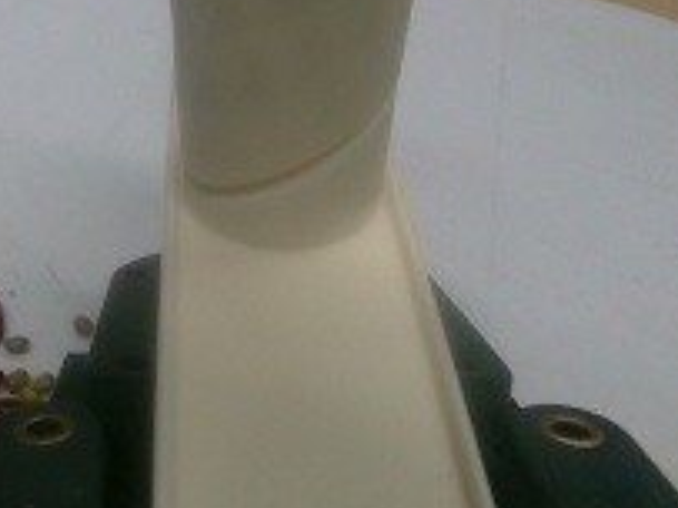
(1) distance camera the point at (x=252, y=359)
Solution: 0.081 meters
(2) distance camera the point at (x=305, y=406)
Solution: 0.077 meters
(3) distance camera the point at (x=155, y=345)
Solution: 0.085 meters
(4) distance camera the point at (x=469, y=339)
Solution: 0.091 meters
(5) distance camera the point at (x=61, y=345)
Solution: 0.158 meters
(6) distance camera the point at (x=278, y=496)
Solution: 0.069 meters
